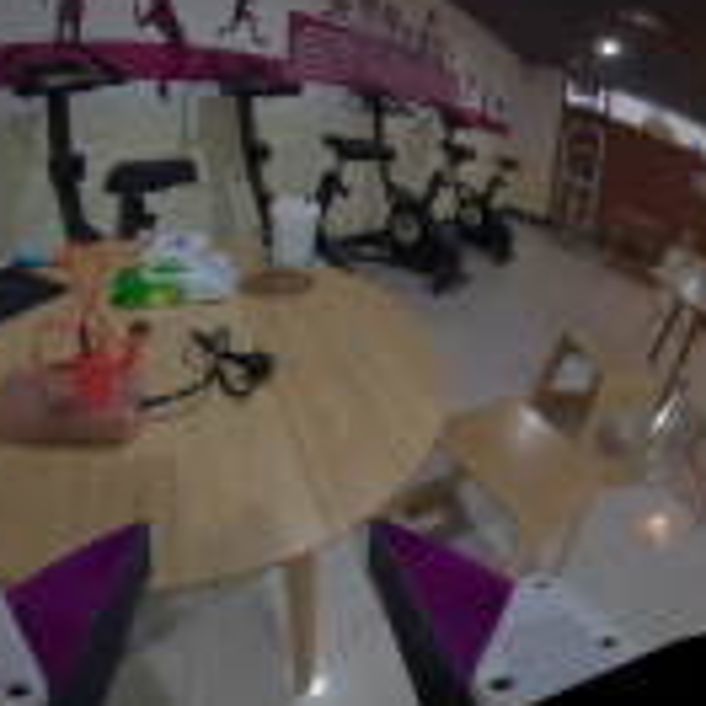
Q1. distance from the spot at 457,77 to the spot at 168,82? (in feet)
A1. 12.1 feet

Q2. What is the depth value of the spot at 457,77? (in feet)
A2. 14.9 feet

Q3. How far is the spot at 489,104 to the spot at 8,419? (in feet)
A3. 21.4 feet

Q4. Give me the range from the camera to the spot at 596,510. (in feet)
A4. 4.9 feet

